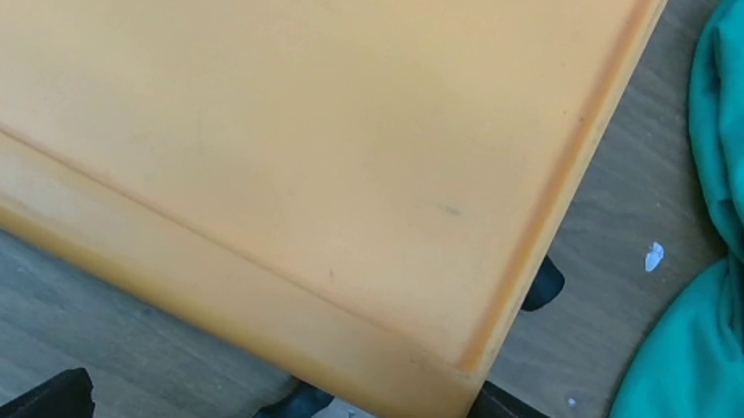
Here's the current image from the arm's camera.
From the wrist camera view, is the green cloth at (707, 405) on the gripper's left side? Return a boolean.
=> false
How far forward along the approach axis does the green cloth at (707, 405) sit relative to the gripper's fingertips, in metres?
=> 0.059 metres ahead.
